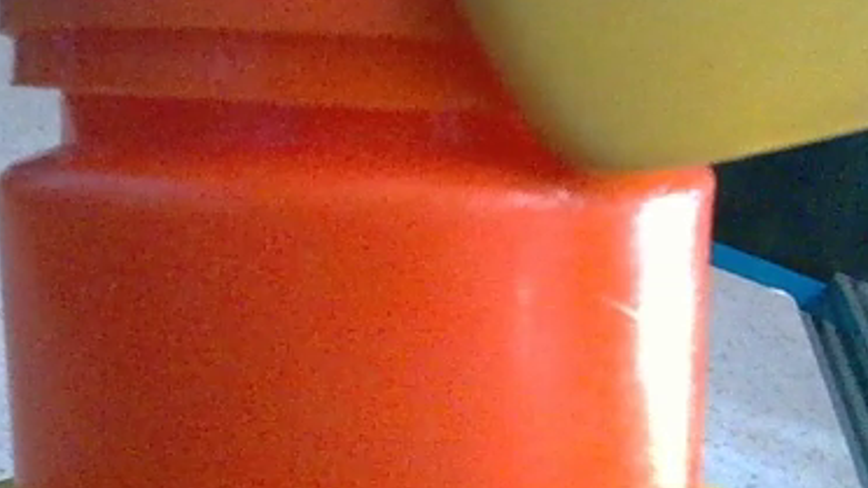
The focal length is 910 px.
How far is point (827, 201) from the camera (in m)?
0.68
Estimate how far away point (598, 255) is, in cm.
5.0
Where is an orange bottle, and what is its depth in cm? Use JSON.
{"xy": [358, 363], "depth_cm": 4.7}
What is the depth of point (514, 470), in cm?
5.0
